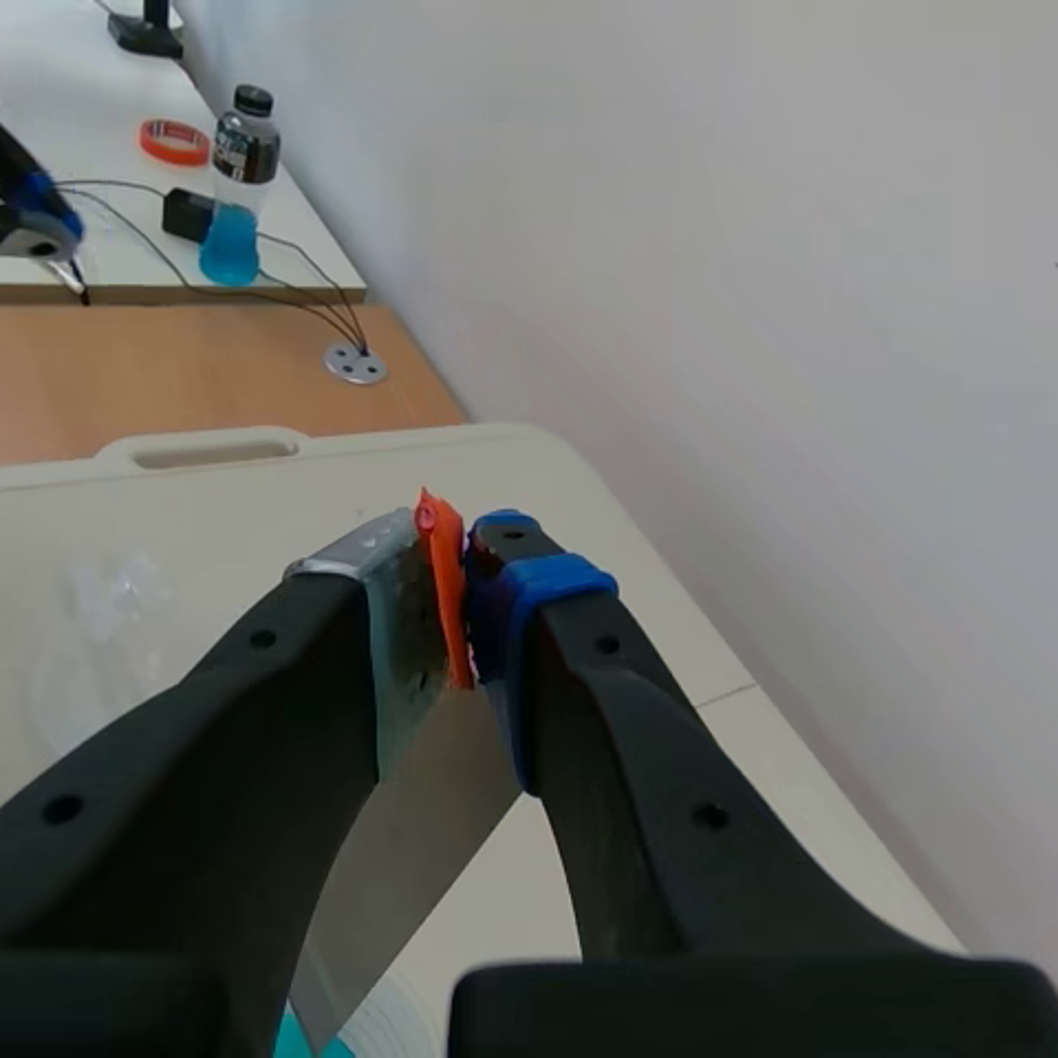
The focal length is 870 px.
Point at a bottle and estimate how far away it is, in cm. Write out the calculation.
Position in the image: (250, 142)
Edge pixels: (224, 282), (257, 86)
Size in the image = √((257 - 224)² + (282 - 86)²) = 199 px
Actual size ≈ 22.4 cm
Depth = focal length · actual size / size in the image = 870 · 22.4 / 199 = 97.9 cm
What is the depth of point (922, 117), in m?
0.565
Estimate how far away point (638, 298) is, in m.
0.788
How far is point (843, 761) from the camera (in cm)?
69.8
